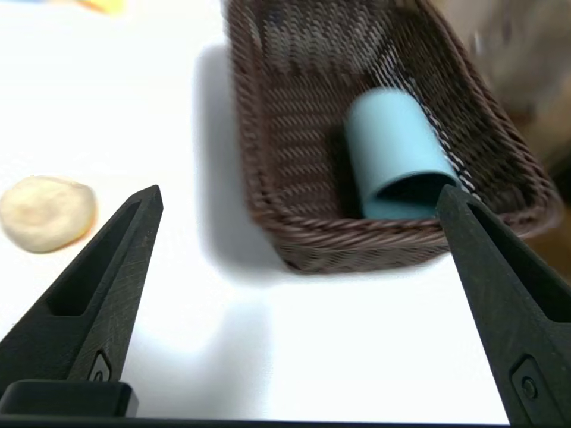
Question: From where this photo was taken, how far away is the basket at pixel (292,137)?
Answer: 399 mm

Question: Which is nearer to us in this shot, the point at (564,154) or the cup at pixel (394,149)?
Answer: The cup at pixel (394,149)

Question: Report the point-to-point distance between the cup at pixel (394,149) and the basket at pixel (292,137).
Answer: 118 mm

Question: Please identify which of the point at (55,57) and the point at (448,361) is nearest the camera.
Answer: The point at (448,361)

